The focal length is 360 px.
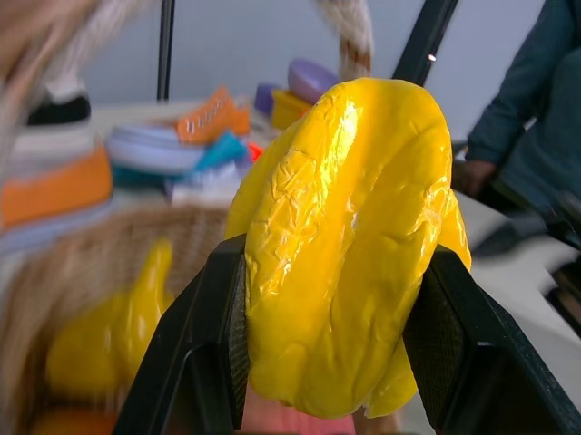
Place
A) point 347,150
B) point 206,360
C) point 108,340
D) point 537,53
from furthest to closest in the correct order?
point 537,53, point 108,340, point 347,150, point 206,360

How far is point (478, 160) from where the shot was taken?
2.784 ft

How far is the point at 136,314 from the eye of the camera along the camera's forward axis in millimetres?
187

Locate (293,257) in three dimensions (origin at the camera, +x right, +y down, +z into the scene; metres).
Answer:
(0.001, 0.008, 0.074)

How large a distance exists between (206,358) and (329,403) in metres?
0.031

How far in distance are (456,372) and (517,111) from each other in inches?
37.07

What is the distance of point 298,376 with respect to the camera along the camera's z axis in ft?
0.254

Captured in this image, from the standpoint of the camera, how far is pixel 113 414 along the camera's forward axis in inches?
7.38

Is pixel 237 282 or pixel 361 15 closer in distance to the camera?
pixel 237 282

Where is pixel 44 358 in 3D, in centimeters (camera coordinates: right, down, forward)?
(-13.2, 7.4, 18.9)

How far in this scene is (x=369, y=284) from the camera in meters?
0.073

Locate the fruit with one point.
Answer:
(346, 245)

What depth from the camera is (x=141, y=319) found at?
0.187 metres

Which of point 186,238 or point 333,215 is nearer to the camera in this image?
point 333,215

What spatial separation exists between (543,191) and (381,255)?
34.89 inches

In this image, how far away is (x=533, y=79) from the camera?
0.800 metres

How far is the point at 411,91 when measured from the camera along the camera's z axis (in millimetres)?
88

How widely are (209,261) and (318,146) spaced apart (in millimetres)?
35
